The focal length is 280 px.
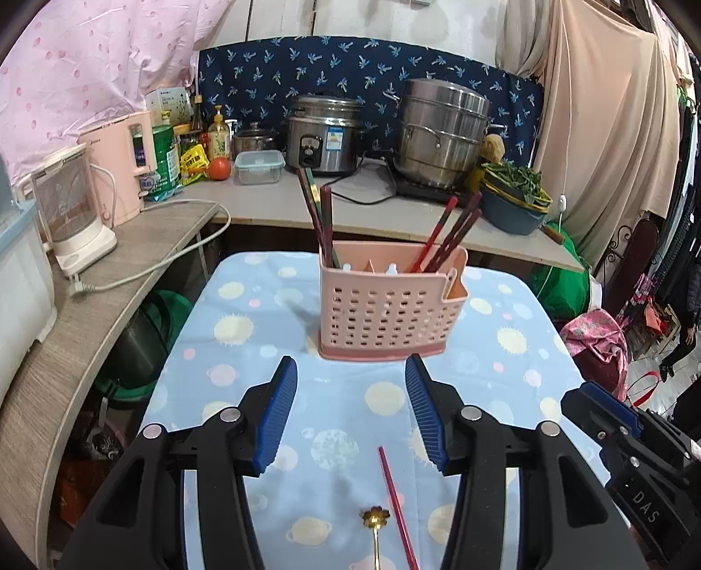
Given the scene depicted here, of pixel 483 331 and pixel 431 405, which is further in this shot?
pixel 483 331

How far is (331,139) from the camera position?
2.449 ft

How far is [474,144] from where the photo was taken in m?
0.674

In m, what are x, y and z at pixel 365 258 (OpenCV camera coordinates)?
(0.018, -0.032, 0.341)

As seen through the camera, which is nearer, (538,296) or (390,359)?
(390,359)

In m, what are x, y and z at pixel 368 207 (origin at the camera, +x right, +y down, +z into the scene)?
(0.046, -0.196, 0.686)

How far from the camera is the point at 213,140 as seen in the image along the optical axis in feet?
2.619

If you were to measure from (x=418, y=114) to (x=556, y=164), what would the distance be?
683 millimetres

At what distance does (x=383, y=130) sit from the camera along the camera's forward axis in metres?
0.996

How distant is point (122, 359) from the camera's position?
41.5 centimetres

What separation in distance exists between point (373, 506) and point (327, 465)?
67 millimetres

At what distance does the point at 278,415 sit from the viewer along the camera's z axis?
0.086 meters

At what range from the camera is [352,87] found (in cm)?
86.4

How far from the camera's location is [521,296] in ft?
1.723

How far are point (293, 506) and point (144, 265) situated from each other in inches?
16.31

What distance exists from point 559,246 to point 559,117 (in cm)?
55.1

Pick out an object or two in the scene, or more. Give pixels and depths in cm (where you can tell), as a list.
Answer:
- gold spoon [375, 528]
- red chopstick [397, 506]: 21.5 cm
- dotted tablecloth [241, 329]: 38.7 cm
- pink utensil basket [388, 307]: 31.1 cm
